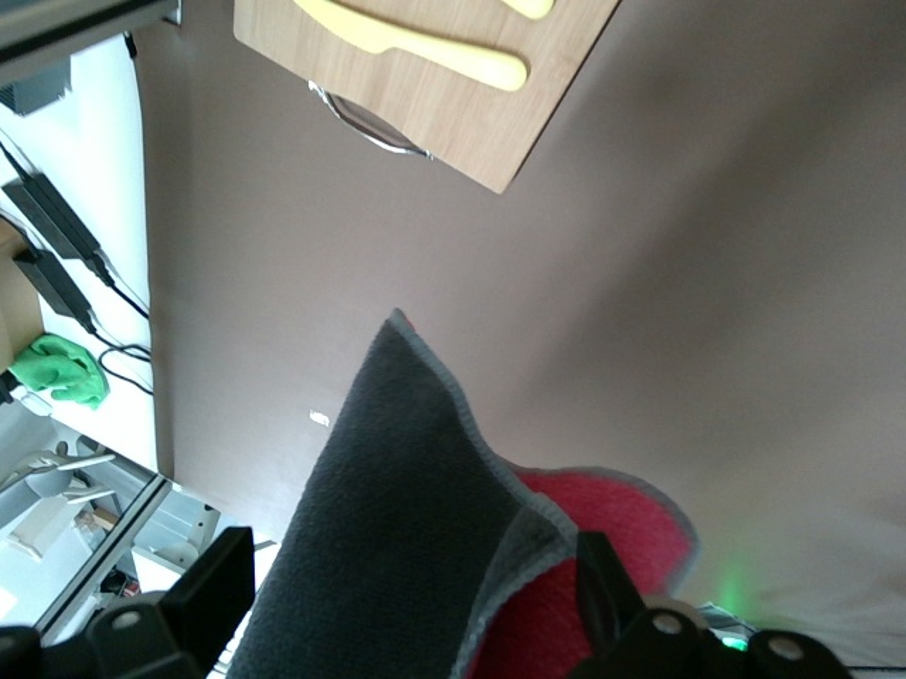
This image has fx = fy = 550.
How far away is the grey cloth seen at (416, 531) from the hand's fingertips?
About 3 mm.

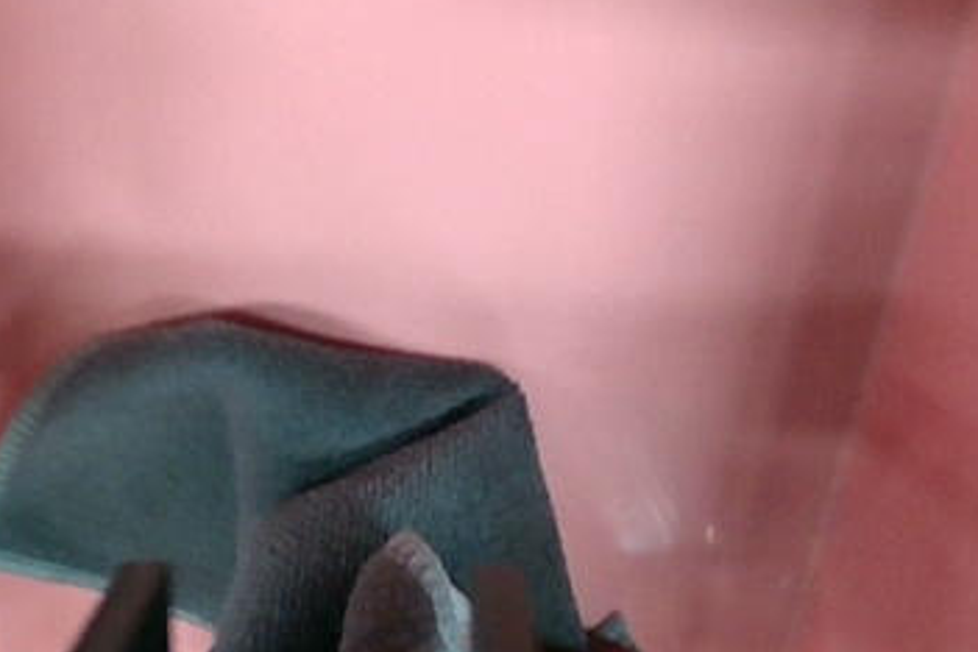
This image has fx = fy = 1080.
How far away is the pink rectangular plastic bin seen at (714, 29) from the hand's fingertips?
About 137 mm.

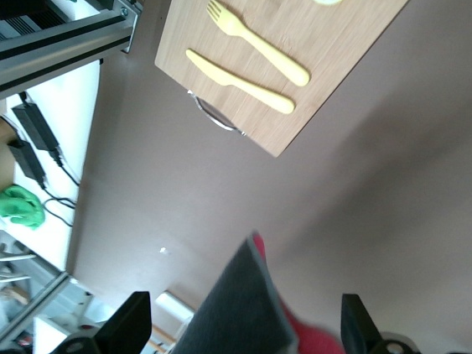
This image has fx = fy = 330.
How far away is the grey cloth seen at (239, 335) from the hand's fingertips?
About 71 mm.

